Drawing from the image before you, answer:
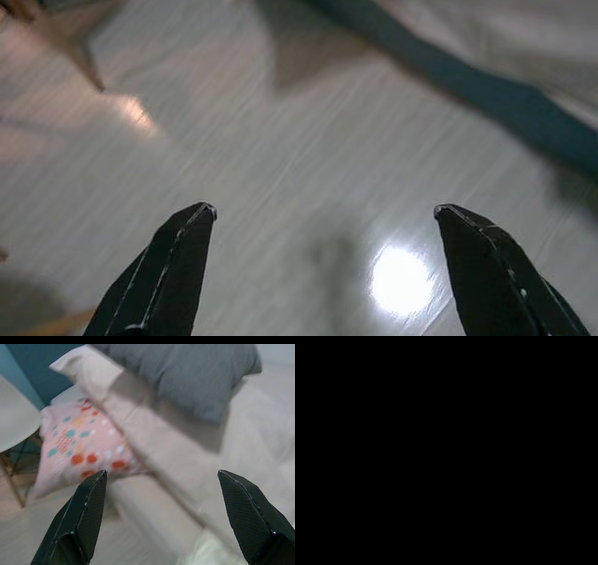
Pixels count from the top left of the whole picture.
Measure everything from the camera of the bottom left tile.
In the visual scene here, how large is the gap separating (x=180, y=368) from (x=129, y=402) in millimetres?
166

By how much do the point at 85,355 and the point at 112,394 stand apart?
0.173 metres

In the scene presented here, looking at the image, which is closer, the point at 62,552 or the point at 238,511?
the point at 62,552

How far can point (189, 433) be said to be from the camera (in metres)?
0.376

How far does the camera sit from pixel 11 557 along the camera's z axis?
2.934ft

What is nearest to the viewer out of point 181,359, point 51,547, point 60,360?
point 51,547

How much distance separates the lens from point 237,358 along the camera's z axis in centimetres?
40.1

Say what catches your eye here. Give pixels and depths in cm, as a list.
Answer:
- pink pillow (78, 445): 53.7 cm

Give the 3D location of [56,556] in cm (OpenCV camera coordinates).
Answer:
(-3.0, 3.5, 6.2)

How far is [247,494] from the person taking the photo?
0.272 feet

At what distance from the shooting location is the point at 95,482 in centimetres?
9.3

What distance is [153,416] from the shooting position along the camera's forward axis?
413 mm

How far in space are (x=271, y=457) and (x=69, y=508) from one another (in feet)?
1.245

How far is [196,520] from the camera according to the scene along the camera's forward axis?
401 mm

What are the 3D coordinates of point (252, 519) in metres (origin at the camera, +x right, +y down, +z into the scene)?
(0.044, 0.028, 0.078)

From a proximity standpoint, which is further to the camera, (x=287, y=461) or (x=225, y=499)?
(x=287, y=461)

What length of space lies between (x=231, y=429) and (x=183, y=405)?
0.366 ft

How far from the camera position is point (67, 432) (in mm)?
570
